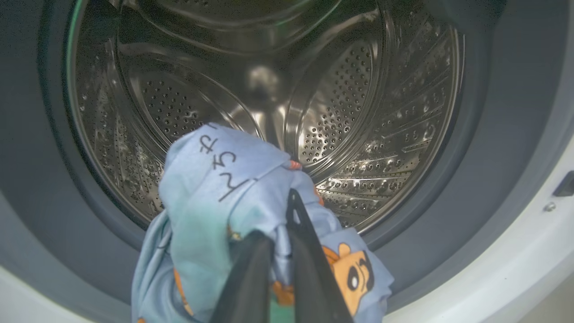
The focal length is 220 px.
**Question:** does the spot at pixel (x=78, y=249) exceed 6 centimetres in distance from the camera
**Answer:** yes

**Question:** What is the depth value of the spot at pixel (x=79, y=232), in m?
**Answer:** Roughly 0.148 metres from the viewpoint.

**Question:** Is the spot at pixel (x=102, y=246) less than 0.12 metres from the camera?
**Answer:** no

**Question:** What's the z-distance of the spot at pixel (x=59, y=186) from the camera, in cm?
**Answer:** The camera is 15.6 centimetres from the spot at pixel (x=59, y=186).

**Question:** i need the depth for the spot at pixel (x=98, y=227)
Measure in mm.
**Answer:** I'd estimate 169 millimetres.

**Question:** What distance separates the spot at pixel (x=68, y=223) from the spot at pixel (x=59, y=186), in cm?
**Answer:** Straight line: 3.2 centimetres.

